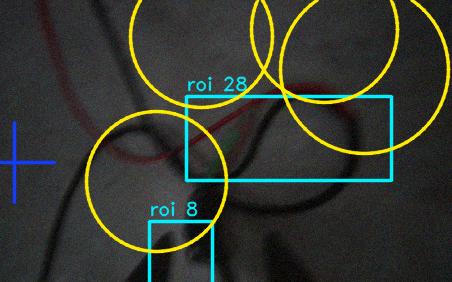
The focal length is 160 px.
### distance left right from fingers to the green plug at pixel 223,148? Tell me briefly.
Looks like 0.5 centimetres to the right.

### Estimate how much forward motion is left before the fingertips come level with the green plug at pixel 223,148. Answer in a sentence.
The green plug at pixel 223,148 is 2.1 centimetres ahead.

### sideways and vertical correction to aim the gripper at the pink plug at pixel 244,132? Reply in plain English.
1.8 centimetres to the right and 5.2 centimetres up, then it's aligned.

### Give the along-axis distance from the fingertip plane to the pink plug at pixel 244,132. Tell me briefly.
About 3.3 centimetres, forward only.

